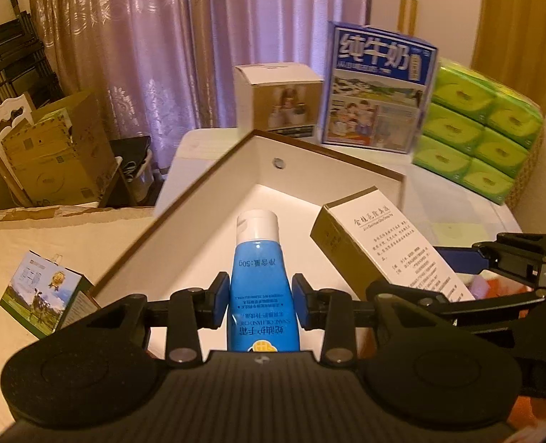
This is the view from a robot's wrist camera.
Input: What depth would a depth sensor at the camera report for the surface at [422, 40]?
a. 0.20 m b. 0.40 m
Output: b.
Input: How far does the camera sit from the surface at [484, 216]?
a. 0.45 m b. 0.13 m c. 0.83 m d. 0.24 m
Output: a.
Input: Need to know if the surface at [221, 237] is further from the camera than the surface at [321, 28].
a. No b. Yes
Output: a.
Input: How far into the scene is the surface at [308, 344], counting from the camera?
a. 0.13 m b. 0.03 m c. 0.07 m d. 0.27 m
Output: d.
